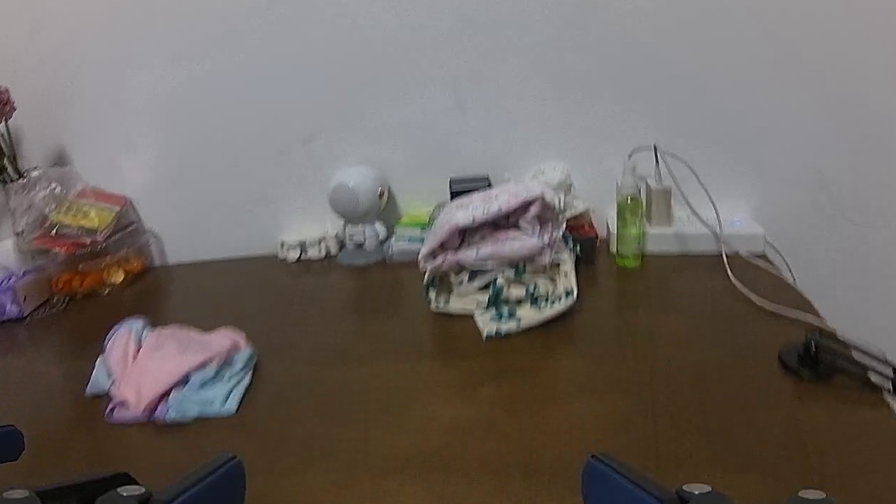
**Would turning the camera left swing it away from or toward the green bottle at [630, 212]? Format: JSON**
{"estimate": "away from"}

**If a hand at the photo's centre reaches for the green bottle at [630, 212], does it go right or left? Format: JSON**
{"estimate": "right"}

